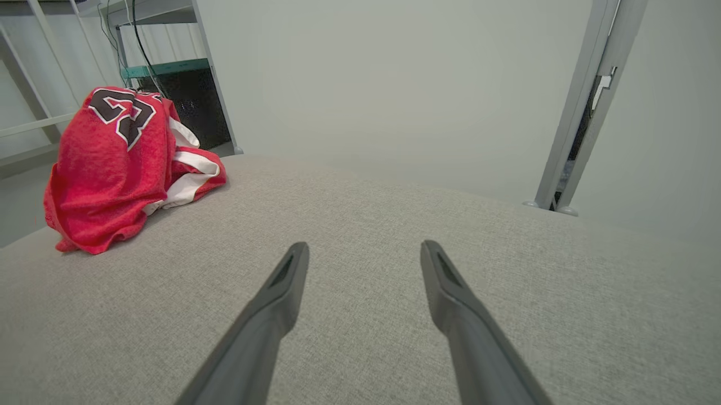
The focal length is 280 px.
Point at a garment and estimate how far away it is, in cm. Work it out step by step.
Pixel: (120, 163)
Edges: (81, 105), (147, 219)
Size in the image = sqrt((147 - 81)**2 + (219 - 105)**2) = 132 px
True size ~ 14.2 cm
Depth = focal length * true size / size in the image = 280 * 14.2 / 132 = 30.1 cm
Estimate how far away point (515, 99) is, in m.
0.53
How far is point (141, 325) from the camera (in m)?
0.21
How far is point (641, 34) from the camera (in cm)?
40.0
